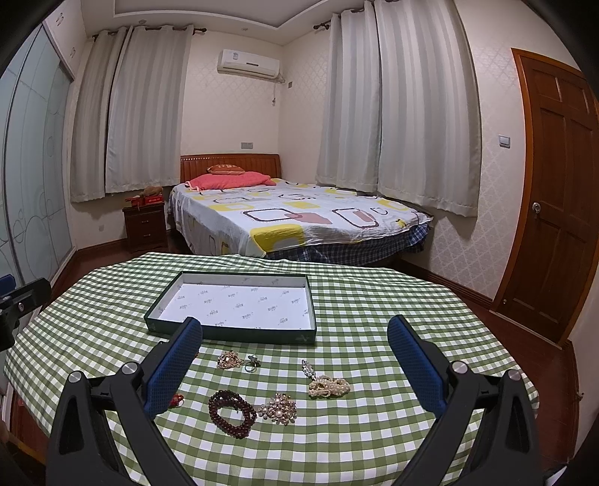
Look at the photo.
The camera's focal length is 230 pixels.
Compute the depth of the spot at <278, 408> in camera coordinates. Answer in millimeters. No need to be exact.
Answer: Approx. 254 millimeters
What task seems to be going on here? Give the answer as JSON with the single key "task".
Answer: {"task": "putting jewelry into a tray"}
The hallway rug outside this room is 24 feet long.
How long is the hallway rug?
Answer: 24 feet
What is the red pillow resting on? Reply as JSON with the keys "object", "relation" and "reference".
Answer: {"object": "red pillow", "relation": "on", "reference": "bed"}
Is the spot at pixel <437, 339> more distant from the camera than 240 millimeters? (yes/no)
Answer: Yes
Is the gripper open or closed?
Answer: Open
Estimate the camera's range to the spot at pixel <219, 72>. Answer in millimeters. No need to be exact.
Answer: Approx. 2043 millimeters
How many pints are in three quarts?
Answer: 6 pints
